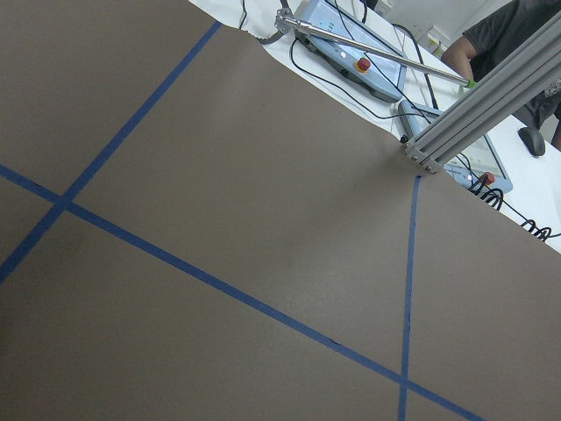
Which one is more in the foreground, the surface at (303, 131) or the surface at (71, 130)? The surface at (71, 130).
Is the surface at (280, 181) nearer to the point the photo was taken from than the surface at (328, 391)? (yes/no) No.
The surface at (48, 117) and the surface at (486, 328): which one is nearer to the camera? The surface at (48, 117).
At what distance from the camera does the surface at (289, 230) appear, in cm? ~48.5 cm.
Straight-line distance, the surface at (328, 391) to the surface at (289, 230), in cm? ~18.0 cm.
